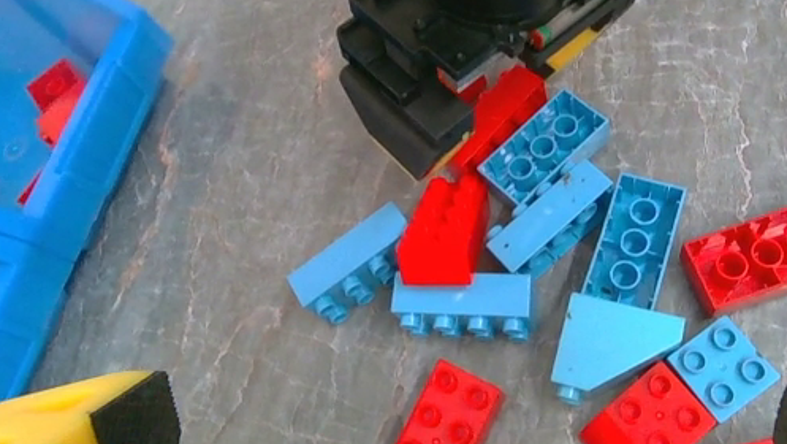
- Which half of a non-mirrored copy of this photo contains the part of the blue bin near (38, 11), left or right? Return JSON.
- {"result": "left"}
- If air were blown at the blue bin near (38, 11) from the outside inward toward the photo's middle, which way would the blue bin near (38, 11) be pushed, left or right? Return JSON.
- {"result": "right"}
